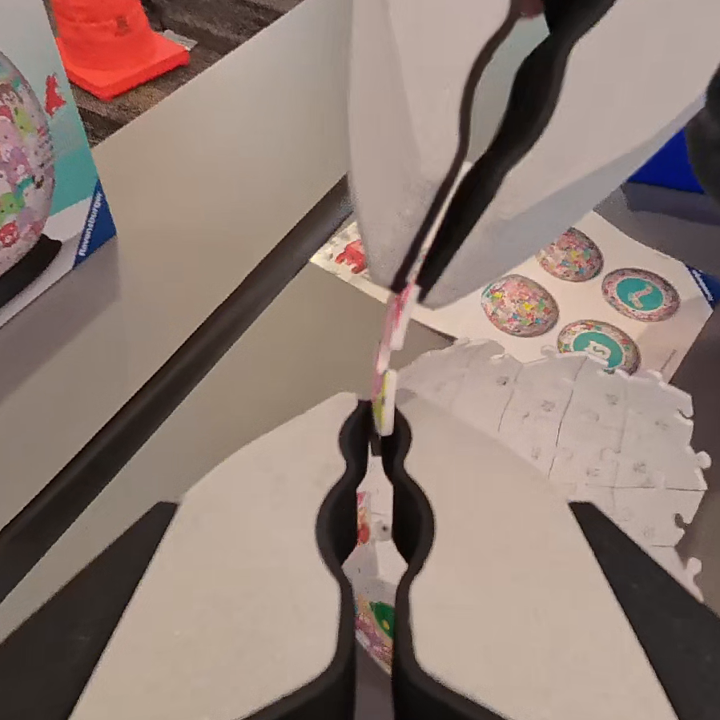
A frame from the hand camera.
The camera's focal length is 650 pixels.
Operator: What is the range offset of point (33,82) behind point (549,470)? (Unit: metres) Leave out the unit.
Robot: 0.084
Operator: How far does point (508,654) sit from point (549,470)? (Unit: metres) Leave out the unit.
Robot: 0.181
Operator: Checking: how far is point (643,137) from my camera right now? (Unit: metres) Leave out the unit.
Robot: 0.107
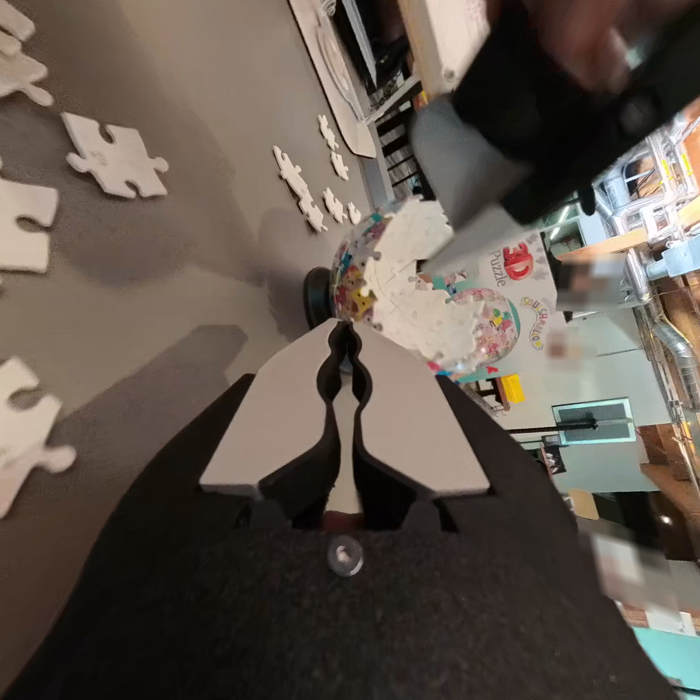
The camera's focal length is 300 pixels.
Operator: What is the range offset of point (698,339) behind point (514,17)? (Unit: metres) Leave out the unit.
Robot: 4.057
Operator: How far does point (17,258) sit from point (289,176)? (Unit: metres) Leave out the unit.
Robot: 0.188
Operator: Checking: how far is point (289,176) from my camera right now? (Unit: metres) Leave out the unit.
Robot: 0.229
